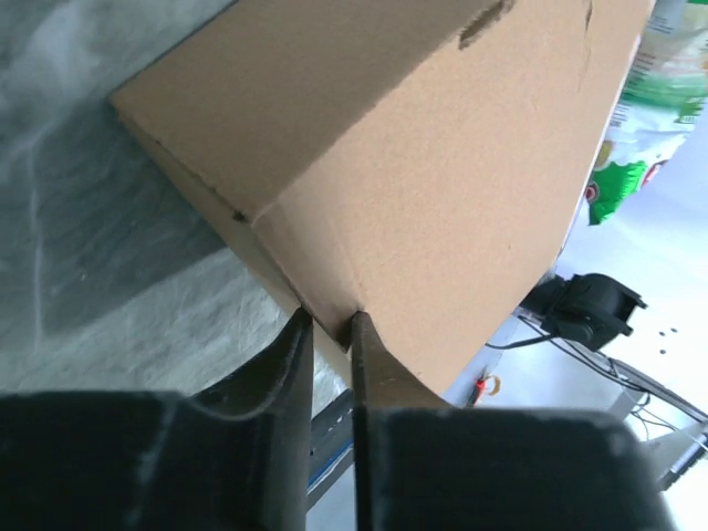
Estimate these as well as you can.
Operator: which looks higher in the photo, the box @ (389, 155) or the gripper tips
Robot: The box @ (389, 155).
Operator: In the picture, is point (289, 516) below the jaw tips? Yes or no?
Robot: Yes.
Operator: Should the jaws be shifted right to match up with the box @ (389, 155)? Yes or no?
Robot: Yes.
